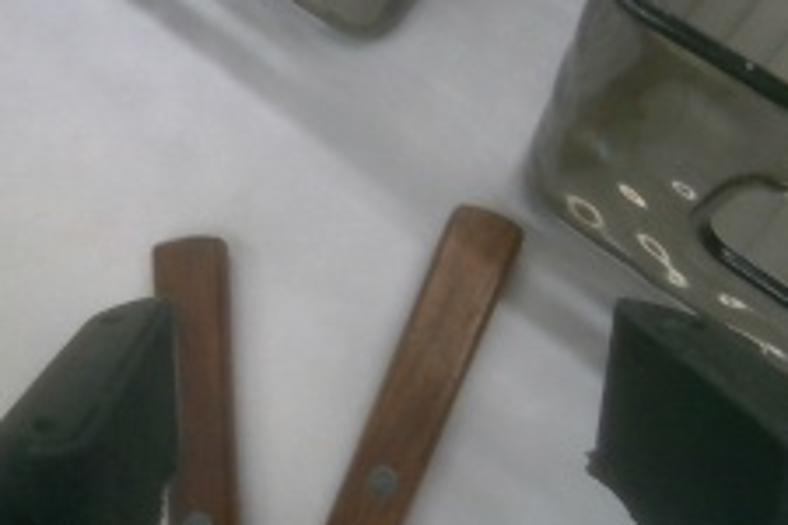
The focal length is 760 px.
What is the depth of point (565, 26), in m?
0.179
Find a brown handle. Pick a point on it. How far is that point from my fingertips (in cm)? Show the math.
Where the fingertips would meet: at (381, 342), depth ≈ 11.2 cm
Brown handle: at (474, 253), depth ≈ 15.9 cm
Ahead = object depth - fingertip depth = 15.9 - 11.2 = 4.7 cm
Right of the fingertips ≈ 2.3 cm
Down from the fingertips ≈ -1.6 cm
Straight-line distance = √(ahead² + right² + down²) = √(4.7² + 2.3² + (-1.6)²) = 5.5 cm
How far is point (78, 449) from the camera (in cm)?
6.8
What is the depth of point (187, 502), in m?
0.155
